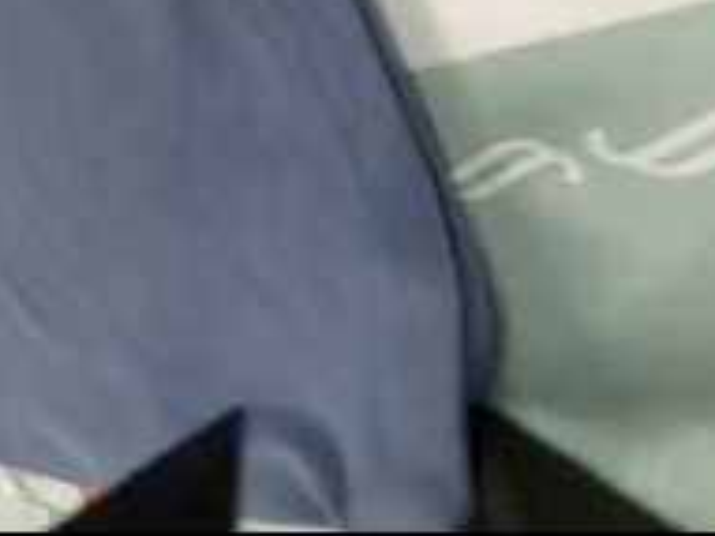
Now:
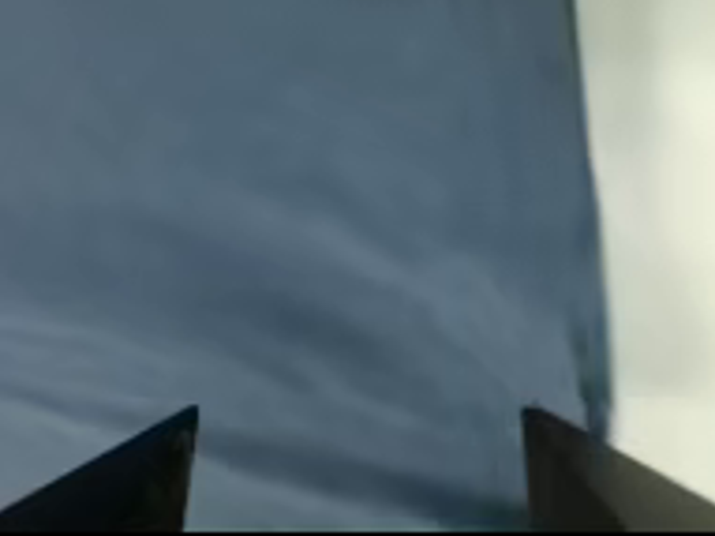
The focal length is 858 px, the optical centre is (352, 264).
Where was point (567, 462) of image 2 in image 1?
on the gripper
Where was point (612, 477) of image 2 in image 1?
on the gripper
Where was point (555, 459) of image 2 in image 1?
on the gripper
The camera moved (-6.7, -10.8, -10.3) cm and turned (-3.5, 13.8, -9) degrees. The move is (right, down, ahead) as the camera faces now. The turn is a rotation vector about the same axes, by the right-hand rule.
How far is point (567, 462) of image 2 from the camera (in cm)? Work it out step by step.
In image 1: it moves with the camera, so can't triangulate
Depth by eye ≈ 16.6 cm
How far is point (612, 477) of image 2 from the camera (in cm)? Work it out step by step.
In image 1: it moves with the camera, so can't triangulate
Depth by eye ≈ 15.4 cm
